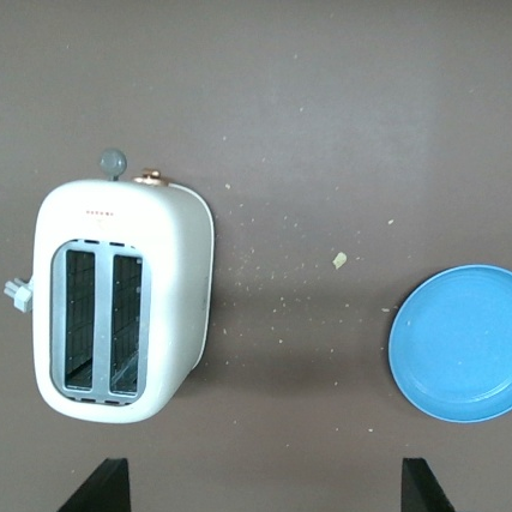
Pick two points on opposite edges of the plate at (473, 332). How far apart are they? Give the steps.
Real size ≈ 19.6 cm
Edge pixels: (470, 265), (470, 421)
Size in pixels = 421 - 265 = 156 px
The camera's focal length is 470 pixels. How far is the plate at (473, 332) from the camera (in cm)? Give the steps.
Depth = focal length * real size / size in pixels = 470 * 19.6 / 156 = 59.1 cm
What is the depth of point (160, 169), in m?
0.543
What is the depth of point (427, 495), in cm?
12.3
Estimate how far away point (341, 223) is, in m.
0.554
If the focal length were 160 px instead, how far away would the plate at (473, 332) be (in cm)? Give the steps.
Depth = focal length * real size / size in pixels = 160 * 19.6 / 156 = 20.1 cm
